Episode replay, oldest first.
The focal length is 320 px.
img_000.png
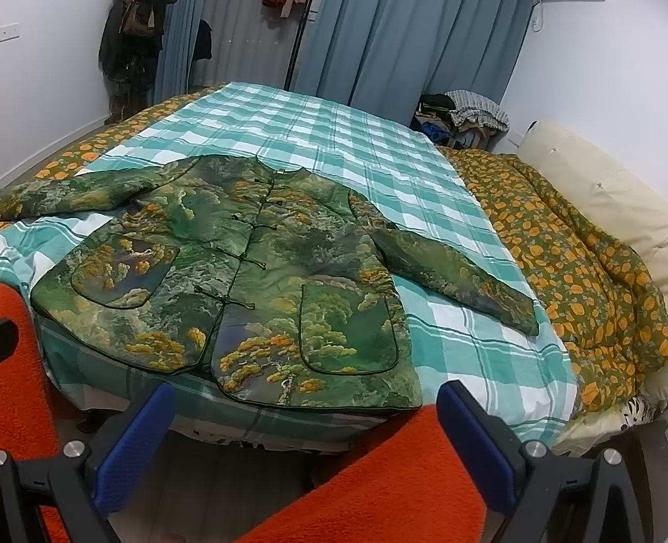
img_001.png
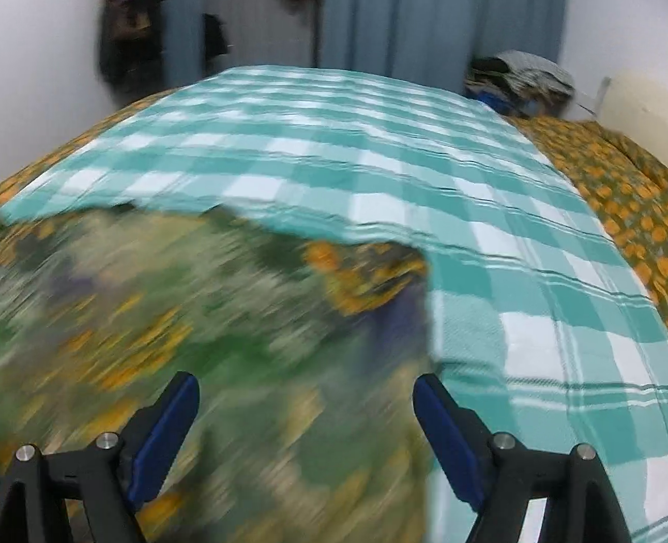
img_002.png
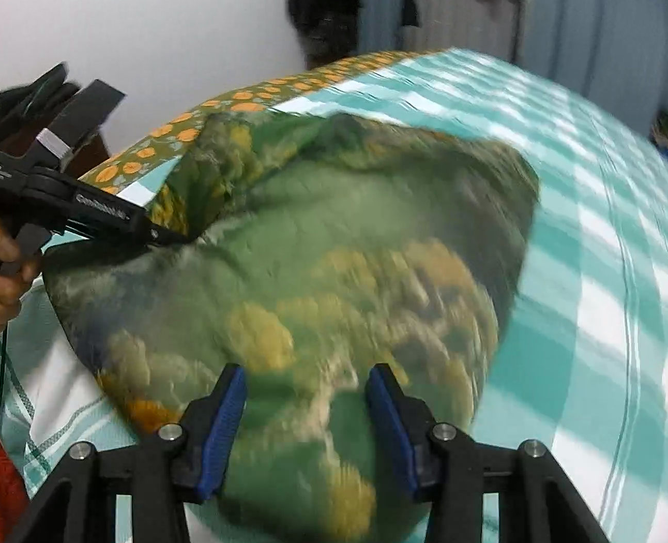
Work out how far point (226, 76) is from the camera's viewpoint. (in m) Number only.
1.776
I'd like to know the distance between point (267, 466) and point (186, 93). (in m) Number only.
2.129
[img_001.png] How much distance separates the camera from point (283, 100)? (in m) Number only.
0.782
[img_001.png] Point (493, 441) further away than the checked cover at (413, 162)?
no
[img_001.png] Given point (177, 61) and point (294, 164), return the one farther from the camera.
point (177, 61)
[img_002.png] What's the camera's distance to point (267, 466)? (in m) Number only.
0.085
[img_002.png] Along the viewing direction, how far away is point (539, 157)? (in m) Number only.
0.378
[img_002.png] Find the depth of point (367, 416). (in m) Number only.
0.100
